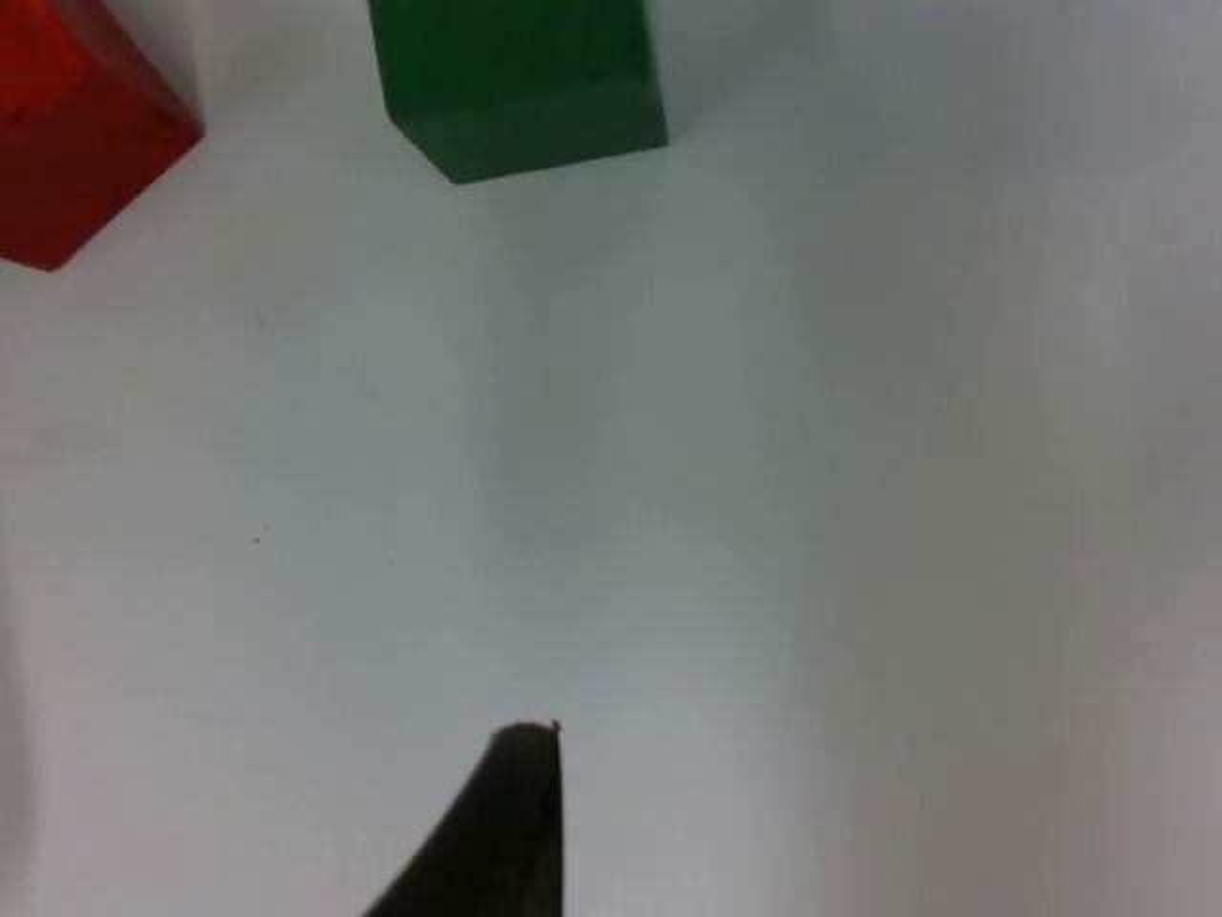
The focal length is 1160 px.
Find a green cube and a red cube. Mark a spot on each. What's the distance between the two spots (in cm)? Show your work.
Green cube: pixel (503, 86), depth ≈ 21.2 cm
Red cube: pixel (96, 125), depth ≈ 23.9 cm
Gap in the image plane ≈ 8.5 cm
Depth gap = 23.9 - 21.2 = 2.7 cm
Distance = √(gap in the image plane² + depth gap²) = √(8.5² + 2.7²) = 8.9 cm
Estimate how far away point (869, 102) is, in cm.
25.4
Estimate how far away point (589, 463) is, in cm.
26.1
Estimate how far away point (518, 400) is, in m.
0.26
